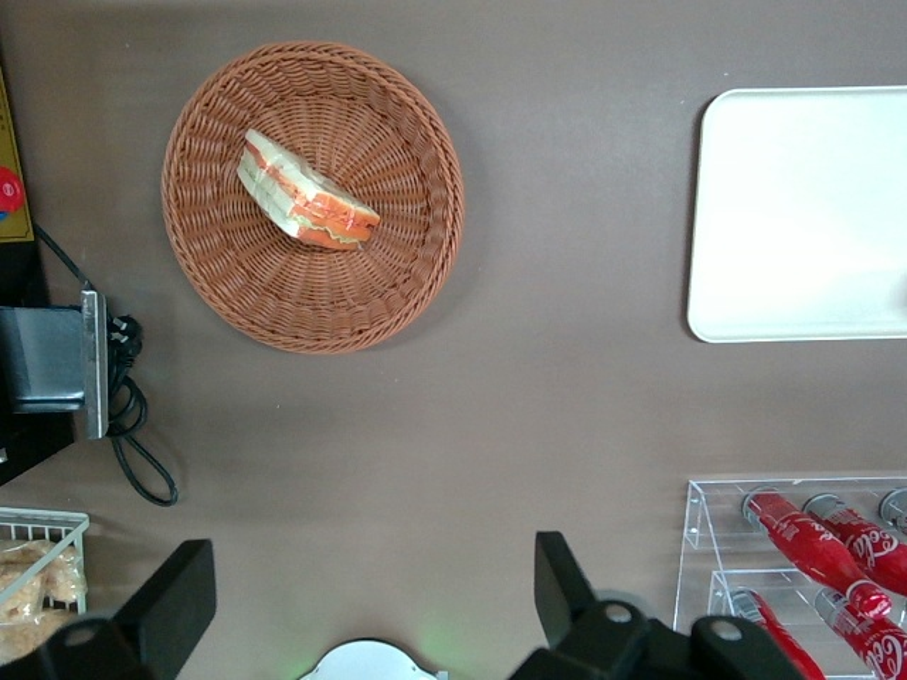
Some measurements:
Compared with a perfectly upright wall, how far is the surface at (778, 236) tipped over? Roughly 90°
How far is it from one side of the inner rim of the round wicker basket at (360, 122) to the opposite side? Roughly 10.8 inches
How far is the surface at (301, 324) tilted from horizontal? Roughly 51°
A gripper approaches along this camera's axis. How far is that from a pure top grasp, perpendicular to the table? Roughly 13°
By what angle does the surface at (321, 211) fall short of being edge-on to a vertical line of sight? Roughly 42°
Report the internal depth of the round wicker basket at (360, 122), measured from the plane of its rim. Roughly 2.0 inches
